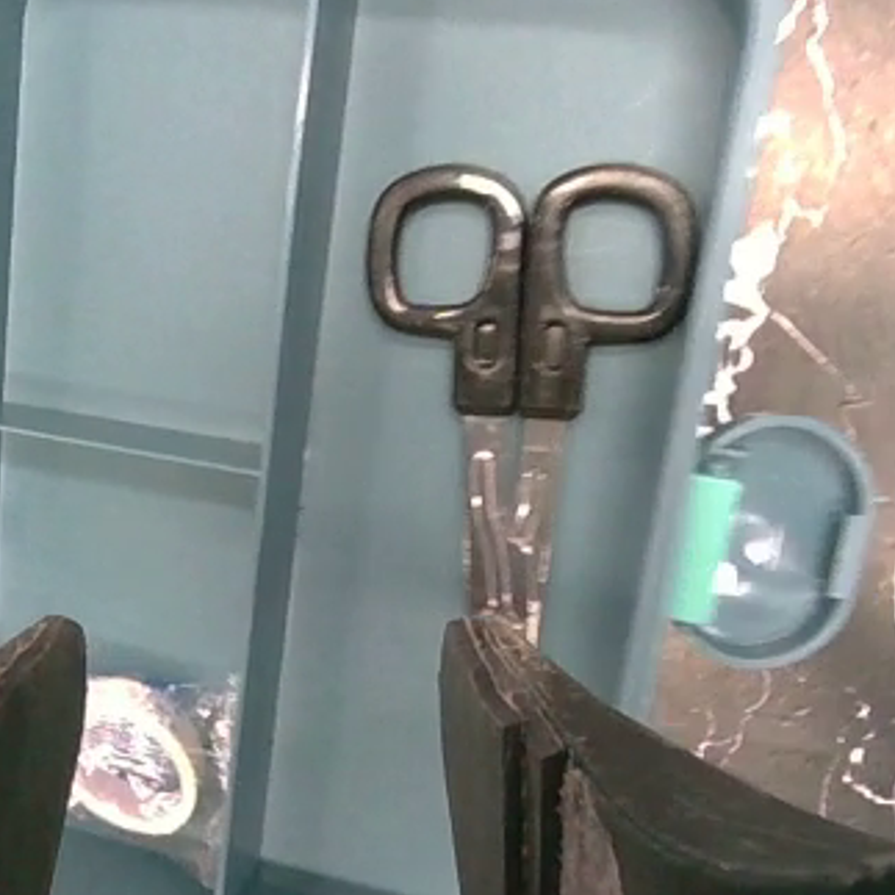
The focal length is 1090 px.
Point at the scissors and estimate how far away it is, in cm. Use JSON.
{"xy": [525, 336], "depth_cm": 20.9}
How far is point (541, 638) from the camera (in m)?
0.22
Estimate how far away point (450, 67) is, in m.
0.21
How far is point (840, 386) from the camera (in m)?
0.29
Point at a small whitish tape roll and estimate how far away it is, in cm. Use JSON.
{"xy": [137, 782], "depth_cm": 24.1}
